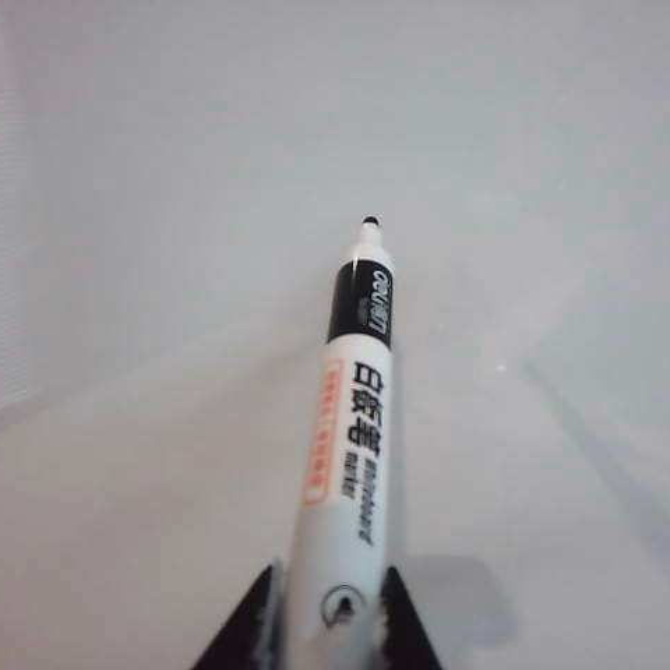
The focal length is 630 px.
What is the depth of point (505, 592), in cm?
23.8
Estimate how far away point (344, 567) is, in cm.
9.2
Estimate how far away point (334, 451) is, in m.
0.109
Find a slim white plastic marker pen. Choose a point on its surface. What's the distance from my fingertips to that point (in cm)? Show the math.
Where the fingertips would meet: pixel (332, 580), depth ~ 9.6 cm
Slim white plastic marker pen: pixel (335, 571), depth ~ 9.1 cm
Ahead = object depth - fingertip depth = 9.1 - 9.6 = -0.5 cm
Right of the fingertips ~ 0.1 cm
Down from the fingertips ~ -0.3 cm
Total distance = sqrt(ahead**2 + right**2 + down**2) = sqrt((-0.5)**2 + 0.1**2 + (-0.3)**2) = 0.6 cm
